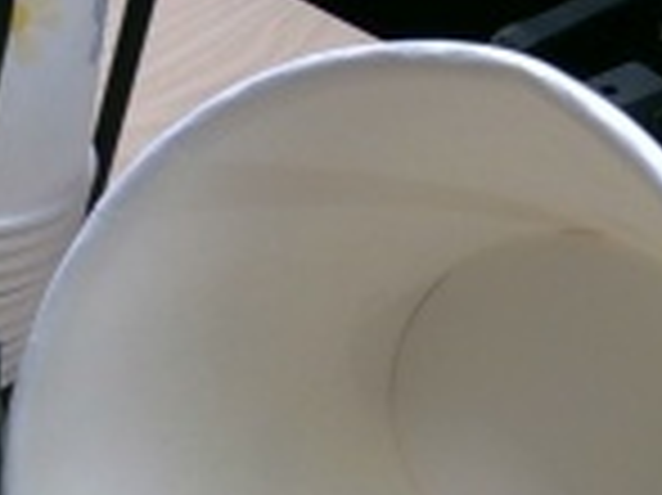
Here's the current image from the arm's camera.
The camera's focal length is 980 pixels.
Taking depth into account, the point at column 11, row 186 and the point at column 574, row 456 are 128 millimeters apart.
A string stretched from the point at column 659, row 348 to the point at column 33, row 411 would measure 65 millimeters.
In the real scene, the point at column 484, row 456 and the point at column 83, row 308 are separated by 53 millimeters, point to point.
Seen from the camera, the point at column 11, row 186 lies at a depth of 193 millimeters.
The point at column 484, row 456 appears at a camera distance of 115 millimeters.
